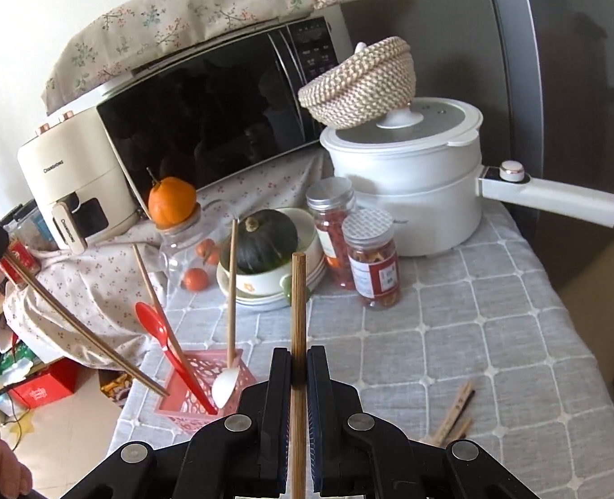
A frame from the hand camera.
1. Report the depth value at the spot at (528, 74).
0.364 metres
2. Which one is more in the foreground, the spot at (473, 403) or the spot at (163, 490)?
the spot at (163, 490)
3. Tell me the distance from the viewpoint to the spot at (489, 257).
0.420 metres
4. If I'm looking through this camera, how far away is the spot at (497, 436)?
0.235 metres
